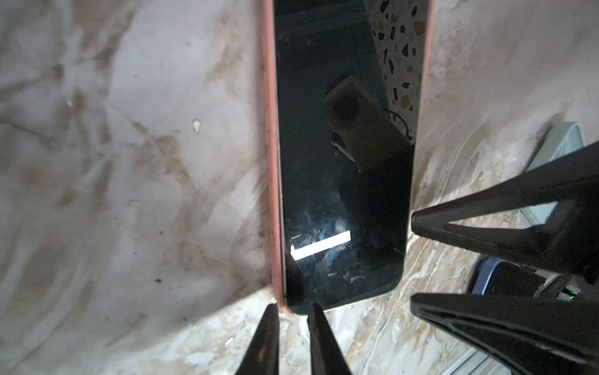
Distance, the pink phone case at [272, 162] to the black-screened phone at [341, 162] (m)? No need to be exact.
~0.03 metres
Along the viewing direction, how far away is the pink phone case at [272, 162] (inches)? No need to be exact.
~4 inches
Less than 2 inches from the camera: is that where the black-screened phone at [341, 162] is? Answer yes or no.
No
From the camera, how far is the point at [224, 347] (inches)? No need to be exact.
~4 inches
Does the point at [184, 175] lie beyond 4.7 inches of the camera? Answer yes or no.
No
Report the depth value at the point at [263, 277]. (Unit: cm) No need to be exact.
~11 centimetres
